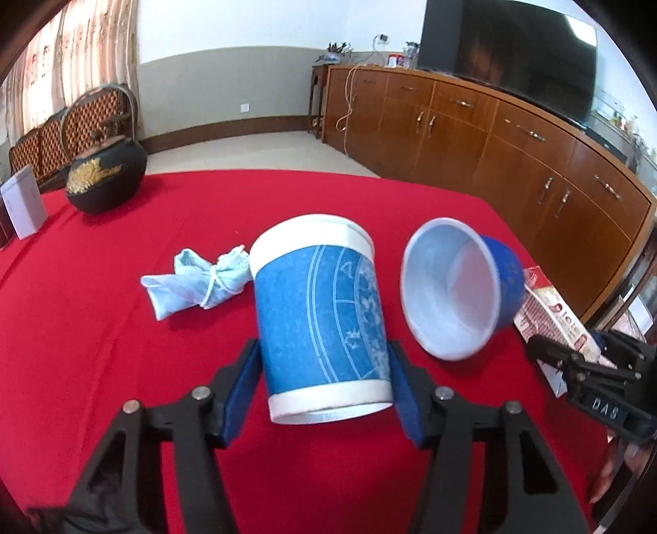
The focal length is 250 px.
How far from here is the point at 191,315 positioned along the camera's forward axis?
160mm

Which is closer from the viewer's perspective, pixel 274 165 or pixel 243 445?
pixel 243 445

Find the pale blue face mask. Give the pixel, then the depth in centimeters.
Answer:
(197, 284), 15.2 centimeters

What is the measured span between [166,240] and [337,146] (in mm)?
1979

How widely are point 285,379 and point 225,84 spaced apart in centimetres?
258.5

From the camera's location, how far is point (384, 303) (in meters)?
0.182

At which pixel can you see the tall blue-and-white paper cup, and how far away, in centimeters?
(320, 321), 9.5 centimeters

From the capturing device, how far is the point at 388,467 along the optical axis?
101 mm

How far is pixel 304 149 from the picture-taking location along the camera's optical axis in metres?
1.856

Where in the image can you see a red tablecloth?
(103,349)

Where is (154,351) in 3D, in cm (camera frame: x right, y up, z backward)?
(-11.1, -4.7, -13.5)

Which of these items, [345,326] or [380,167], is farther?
[380,167]

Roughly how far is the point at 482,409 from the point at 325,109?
2.319m

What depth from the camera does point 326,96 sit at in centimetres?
172.3

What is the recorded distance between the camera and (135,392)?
0.113 metres

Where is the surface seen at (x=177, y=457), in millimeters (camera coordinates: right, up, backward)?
(-38, -47, -45)

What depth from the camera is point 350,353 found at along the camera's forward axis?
91 millimetres

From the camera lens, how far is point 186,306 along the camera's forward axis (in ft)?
0.505

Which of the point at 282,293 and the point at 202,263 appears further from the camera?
the point at 202,263

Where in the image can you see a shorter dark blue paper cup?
[456, 288]

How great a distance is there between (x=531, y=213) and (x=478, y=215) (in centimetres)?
74.8
